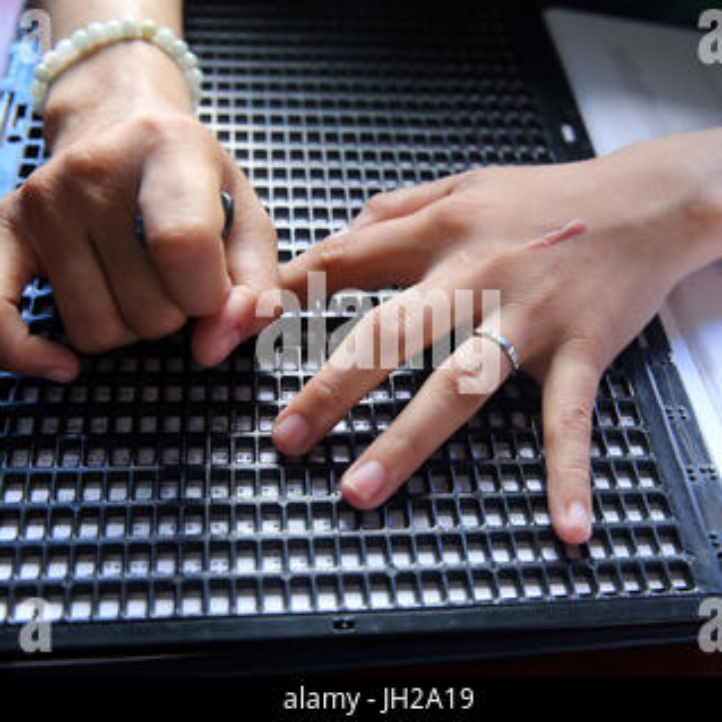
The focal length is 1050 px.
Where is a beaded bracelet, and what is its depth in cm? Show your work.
Location: (105, 39)
Endpoints: (41, 59), (188, 48)
Apparent size = sqrt((188 - 41)**2 + (59 - 48)**2) = 147 px
Real size ~ 5.7 cm
Distance from the camera = focal length * real size / apparent size = 1050 * 5.7 / 147 = 40.7 cm
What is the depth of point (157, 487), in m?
0.34
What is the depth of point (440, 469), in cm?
35.7
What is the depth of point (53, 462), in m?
0.34
